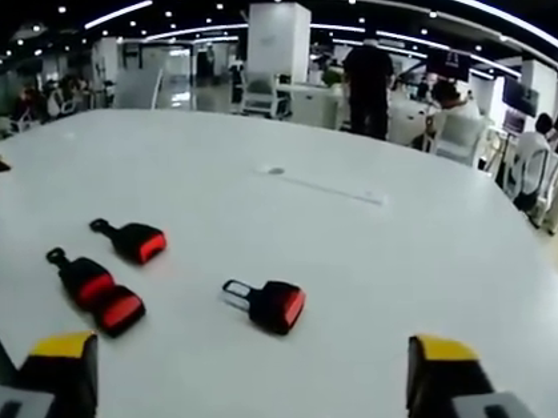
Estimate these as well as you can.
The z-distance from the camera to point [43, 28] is 353.4 cm.
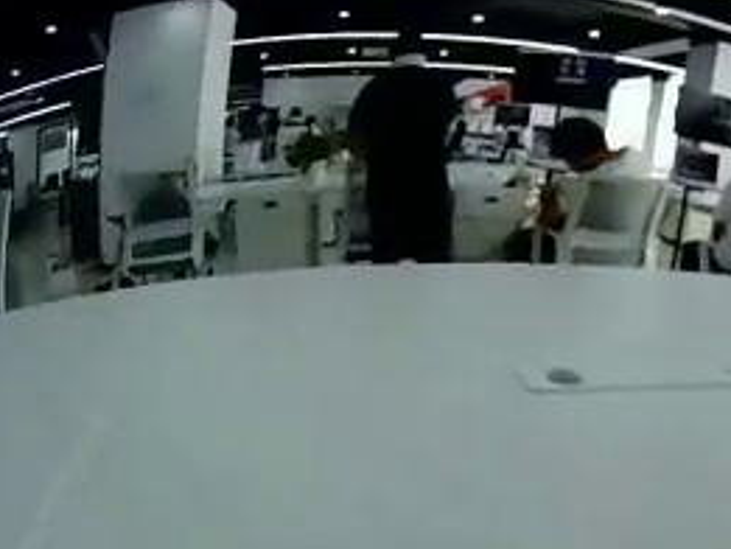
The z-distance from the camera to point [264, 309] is 88.2 cm.
